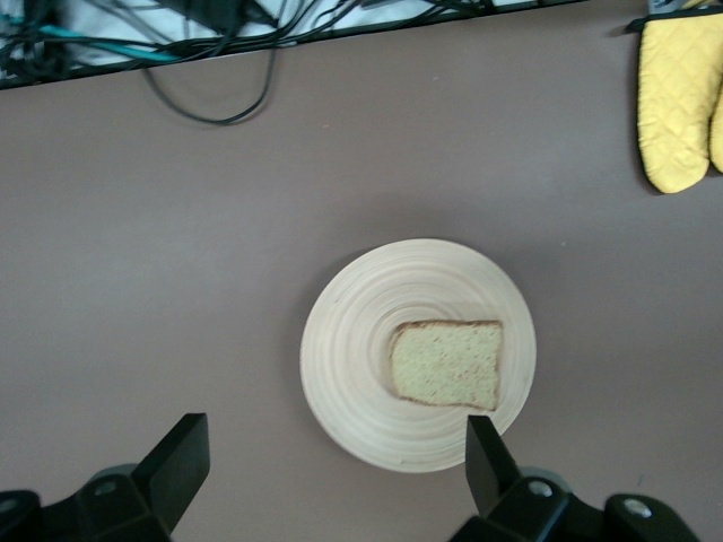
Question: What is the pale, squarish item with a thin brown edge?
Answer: A slice of bread

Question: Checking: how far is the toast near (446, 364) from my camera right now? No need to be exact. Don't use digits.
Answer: fifty-seven centimetres

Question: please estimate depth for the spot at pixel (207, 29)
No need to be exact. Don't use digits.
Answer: fifty-three centimetres

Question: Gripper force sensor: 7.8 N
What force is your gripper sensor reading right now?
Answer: My gripper force sensor reads 7.8 N.

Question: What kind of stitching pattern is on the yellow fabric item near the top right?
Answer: Quilted diamond pattern

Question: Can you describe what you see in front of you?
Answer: I'm looking down at a plain grey surface with a slice of bread on a round, pale plate. A yellow padded item, which looks like an oven mitt, is at the top right, and a tangle of dark cables runs along the top left. The two black fingers of my gripper show at the bottom.

